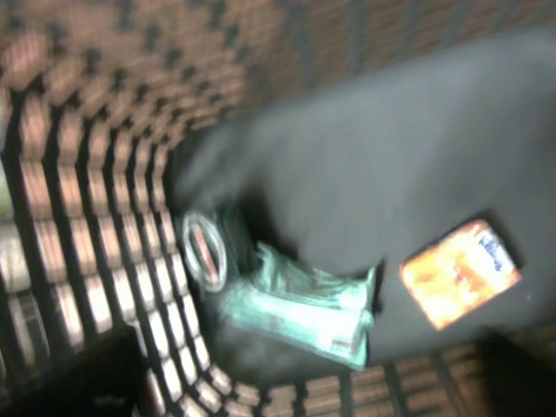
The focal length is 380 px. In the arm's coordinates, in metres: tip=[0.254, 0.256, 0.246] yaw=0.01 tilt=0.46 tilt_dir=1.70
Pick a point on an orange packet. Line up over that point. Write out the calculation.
Orange packet: at (462, 271)
Going straight down, the gripper lands at: (324, 253)
Offset right in the picture ≈ 0.105 m
Offset up in the picture ≈ -0.009 m
Picture right, in the arm's axes = (cos(yaw), sin(yaw)) = (cos(0.01), sin(0.01)) = (1.000, 0.010)
Picture up, in the arm's axes = (-sin(yaw), cos(yaw)) = (-0.010, 1.000)
Move = offset right * picture right + offset up * picture up = 0.105 * (1.000, 0.010) + (-0.009) * (-0.010, 1.000) = (0.105, -0.008) m
Goal = tip + move = (0.254, 0.256) + (0.105, -0.008) = (0.359, 0.248) m
Distance to move = sqrt(0.105^2 + (-0.008)^2) = 0.105 m
Lined up already (within 0.02 m)? 0.105 >= 0.02, so no
